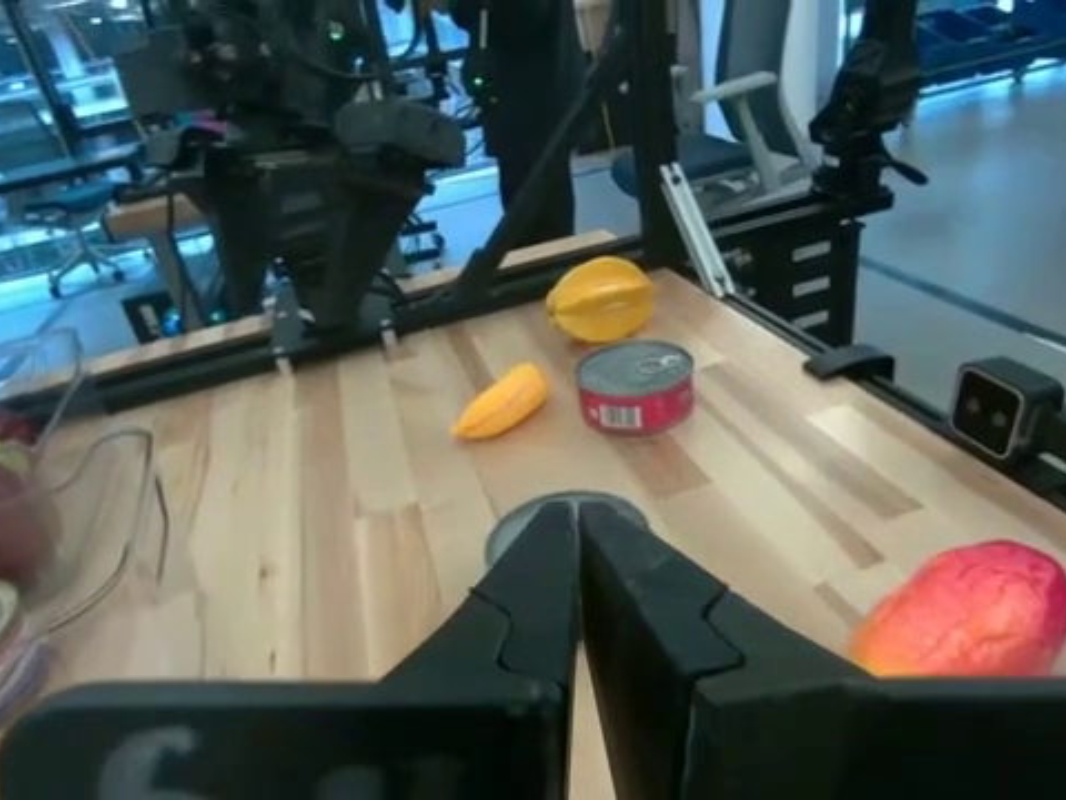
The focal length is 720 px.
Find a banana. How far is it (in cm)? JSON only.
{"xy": [503, 407], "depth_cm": 52.7}
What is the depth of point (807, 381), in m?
0.526
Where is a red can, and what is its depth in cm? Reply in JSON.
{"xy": [636, 374], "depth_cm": 50.9}
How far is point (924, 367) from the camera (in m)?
2.005
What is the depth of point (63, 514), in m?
0.457
